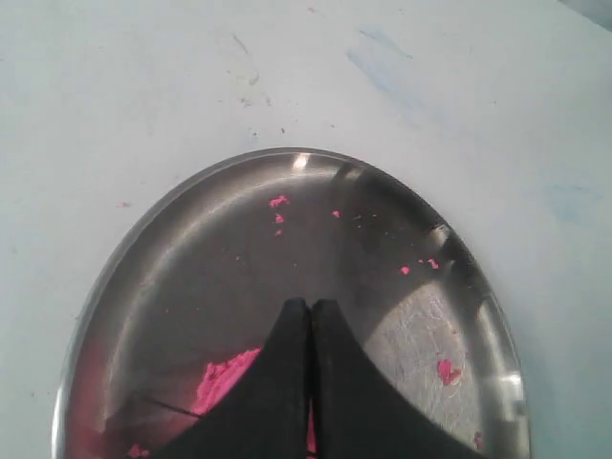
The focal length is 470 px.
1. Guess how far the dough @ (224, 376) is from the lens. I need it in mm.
205 millimetres.
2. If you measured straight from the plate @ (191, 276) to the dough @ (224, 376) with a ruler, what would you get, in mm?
46 millimetres.
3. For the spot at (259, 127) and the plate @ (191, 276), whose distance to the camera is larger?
The spot at (259, 127).
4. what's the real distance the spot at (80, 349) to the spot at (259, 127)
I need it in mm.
147 millimetres.
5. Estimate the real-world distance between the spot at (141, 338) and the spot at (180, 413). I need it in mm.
35 millimetres.
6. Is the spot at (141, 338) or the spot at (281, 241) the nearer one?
The spot at (141, 338).
